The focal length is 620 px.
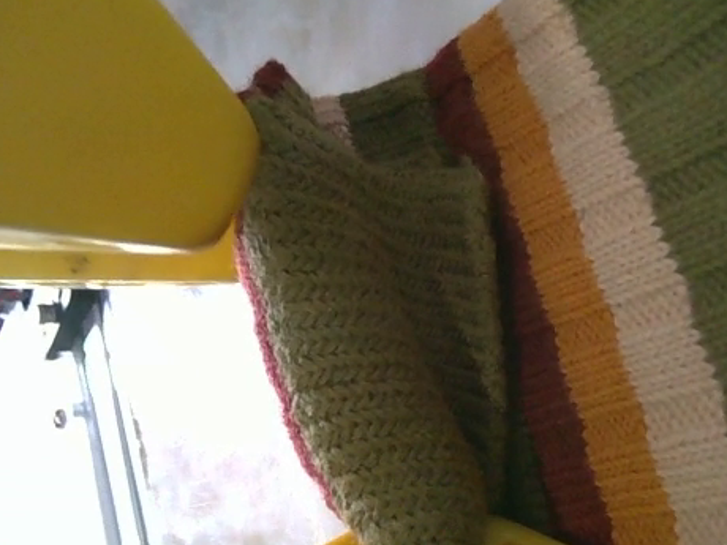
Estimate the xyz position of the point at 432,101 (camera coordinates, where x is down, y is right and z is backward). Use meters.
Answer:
(-0.027, 0.011, -0.101)

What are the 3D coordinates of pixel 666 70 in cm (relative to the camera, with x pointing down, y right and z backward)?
(-2.4, 3.6, -7.2)

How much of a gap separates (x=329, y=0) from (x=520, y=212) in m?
0.082

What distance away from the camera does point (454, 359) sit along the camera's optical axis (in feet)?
0.287

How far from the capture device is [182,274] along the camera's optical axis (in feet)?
0.388

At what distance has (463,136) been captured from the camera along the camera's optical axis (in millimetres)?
96

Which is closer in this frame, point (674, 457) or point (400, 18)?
point (674, 457)

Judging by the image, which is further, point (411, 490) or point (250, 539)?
point (250, 539)

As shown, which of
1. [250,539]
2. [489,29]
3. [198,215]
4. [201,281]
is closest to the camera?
[198,215]

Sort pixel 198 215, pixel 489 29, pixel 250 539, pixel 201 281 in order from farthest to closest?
pixel 250 539 → pixel 201 281 → pixel 489 29 → pixel 198 215

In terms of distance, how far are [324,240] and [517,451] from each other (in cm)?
4.1

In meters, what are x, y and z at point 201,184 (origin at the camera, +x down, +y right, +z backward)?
(-0.009, -0.016, -0.066)

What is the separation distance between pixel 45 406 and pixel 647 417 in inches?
13.63

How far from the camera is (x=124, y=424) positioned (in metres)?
0.246

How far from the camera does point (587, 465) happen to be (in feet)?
0.255

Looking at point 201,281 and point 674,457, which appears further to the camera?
point 201,281

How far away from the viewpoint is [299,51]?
0.152m

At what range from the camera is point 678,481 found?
68mm

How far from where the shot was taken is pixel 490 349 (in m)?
0.086

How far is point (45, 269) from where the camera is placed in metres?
0.113

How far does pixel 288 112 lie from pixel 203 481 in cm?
14.0

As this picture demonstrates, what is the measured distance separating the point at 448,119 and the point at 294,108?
2.6 centimetres

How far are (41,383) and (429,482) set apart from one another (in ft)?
1.101
